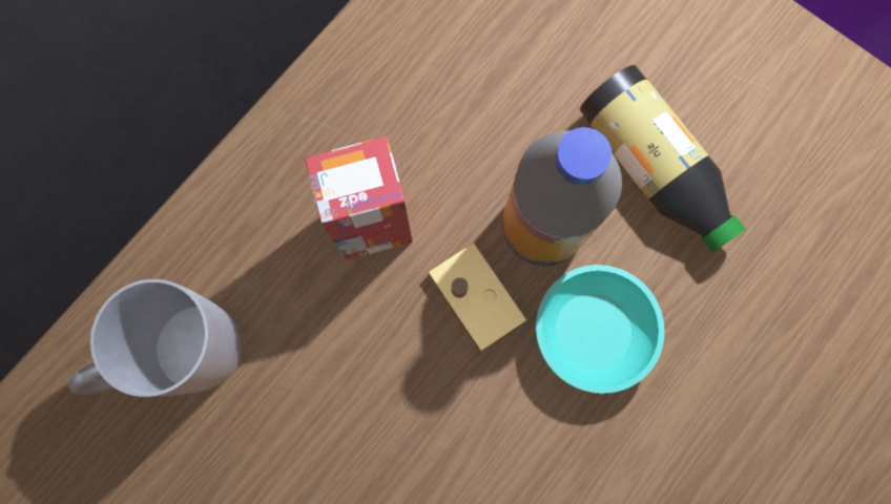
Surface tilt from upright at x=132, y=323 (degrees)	2°
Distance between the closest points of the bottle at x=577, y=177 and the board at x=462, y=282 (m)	0.023 m
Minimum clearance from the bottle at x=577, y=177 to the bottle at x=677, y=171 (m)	0.039 m
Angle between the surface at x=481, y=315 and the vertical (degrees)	90°
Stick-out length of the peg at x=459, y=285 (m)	0.021 m
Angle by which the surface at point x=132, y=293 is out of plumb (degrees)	1°
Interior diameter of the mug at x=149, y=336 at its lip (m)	0.070 m
